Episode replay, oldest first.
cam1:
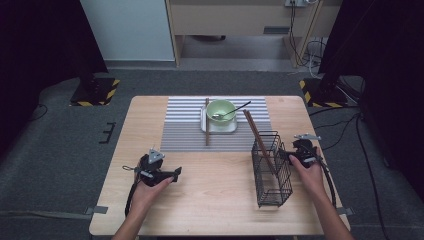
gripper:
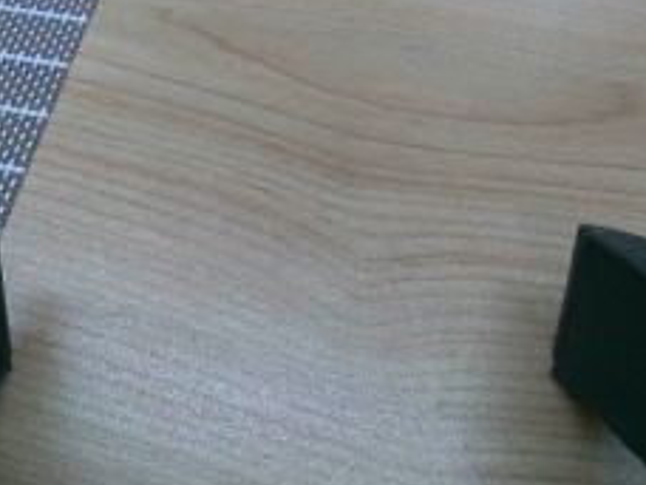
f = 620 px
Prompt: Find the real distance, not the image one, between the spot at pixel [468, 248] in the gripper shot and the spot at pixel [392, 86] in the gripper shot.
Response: 0.037 m.

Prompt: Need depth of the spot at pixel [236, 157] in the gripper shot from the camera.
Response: 0.114 m.

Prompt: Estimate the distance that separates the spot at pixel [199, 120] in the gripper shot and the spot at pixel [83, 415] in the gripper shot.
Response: 0.058 m.

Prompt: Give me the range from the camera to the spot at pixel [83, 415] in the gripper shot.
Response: 0.091 m.

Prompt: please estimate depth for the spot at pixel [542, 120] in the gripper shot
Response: 0.128 m.

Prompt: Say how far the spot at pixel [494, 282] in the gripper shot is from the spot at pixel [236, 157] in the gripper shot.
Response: 0.051 m.

